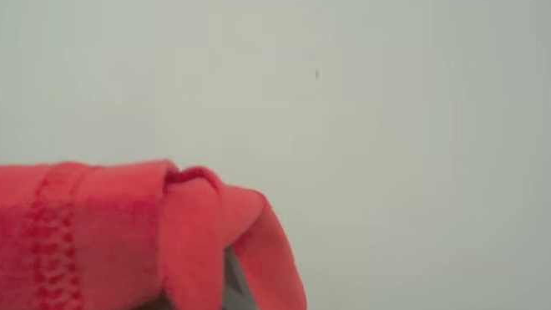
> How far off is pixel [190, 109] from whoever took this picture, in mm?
That's 656 millimeters.
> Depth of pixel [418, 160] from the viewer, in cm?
About 58.5 centimeters from the camera.
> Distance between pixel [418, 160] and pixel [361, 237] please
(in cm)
13.7 centimeters or so.
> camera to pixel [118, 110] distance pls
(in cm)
Maybe 69.1 centimeters.
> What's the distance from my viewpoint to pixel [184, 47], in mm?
Maybe 642 millimeters.
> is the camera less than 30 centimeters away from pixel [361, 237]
no
